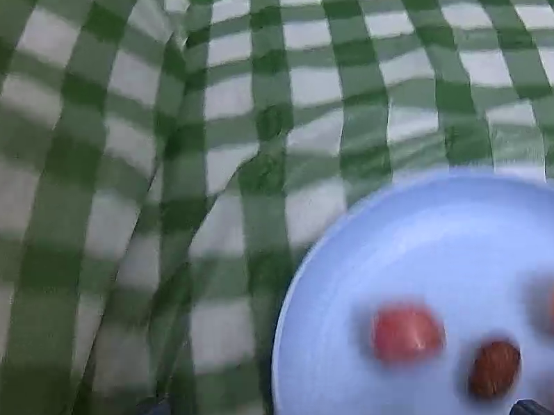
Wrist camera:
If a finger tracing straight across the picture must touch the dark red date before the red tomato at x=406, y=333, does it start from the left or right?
right
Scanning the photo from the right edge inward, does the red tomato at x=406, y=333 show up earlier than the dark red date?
no
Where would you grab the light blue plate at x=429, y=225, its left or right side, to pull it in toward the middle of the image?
left
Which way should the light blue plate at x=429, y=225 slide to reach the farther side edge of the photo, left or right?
left
